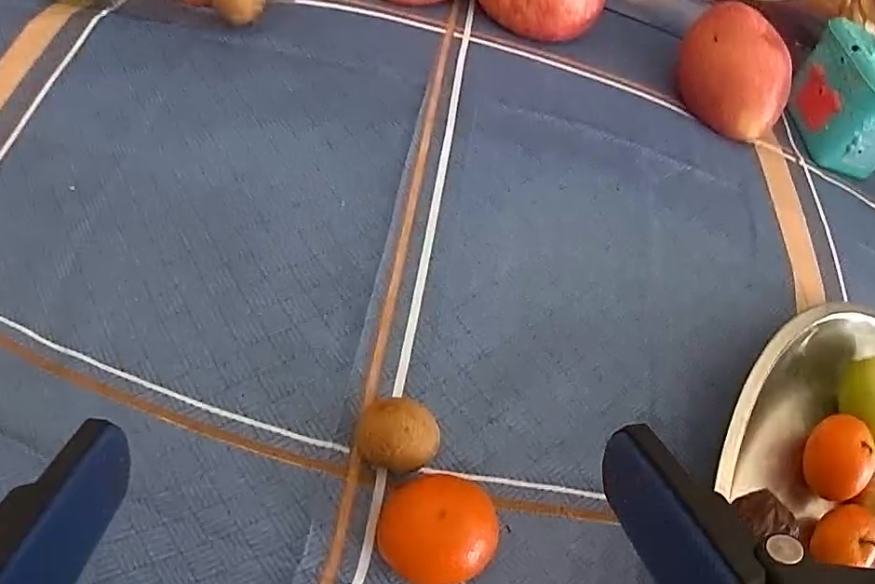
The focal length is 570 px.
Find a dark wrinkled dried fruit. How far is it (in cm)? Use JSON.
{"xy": [767, 515], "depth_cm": 15.0}
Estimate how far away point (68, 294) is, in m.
0.20
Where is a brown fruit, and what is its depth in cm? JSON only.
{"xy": [395, 431], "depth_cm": 16.8}
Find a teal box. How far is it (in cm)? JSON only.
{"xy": [840, 115], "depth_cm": 26.3}
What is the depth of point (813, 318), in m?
0.19
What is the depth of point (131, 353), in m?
0.19
